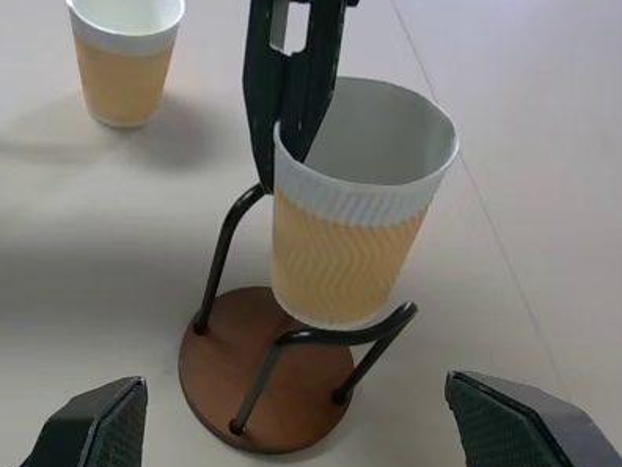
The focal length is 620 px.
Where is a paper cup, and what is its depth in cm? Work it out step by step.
Pixel: (124, 10)
Opposite edges: (77, 51), (176, 32)
Span in the image = sqrt((176 - 77)^2 + (51 - 32)^2) = 101 px
Physical span: about 6.4 cm
Depth = focal length * physical span / span in the image = 620 * 6.4 / 101 = 39.3 cm
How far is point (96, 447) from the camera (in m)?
0.076
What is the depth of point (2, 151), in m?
0.410
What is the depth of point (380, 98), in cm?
25.4
